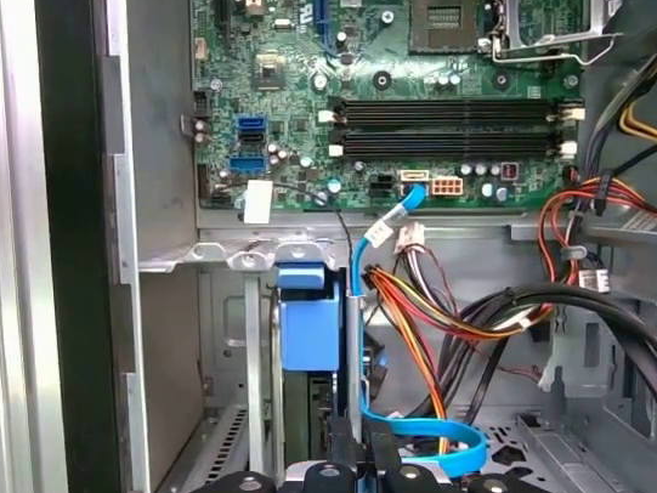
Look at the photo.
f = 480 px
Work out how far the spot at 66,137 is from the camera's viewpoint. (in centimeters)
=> The depth is 15.7 centimeters.
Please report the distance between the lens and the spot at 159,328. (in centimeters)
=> Maybe 25.2 centimeters.
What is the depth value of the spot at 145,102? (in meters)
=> That's 0.238 meters.
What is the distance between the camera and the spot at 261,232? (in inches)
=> It's 12.8 inches away.
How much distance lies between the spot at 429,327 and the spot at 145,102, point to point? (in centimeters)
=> Best guess: 22.7 centimeters.
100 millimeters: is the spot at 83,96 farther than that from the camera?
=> Yep
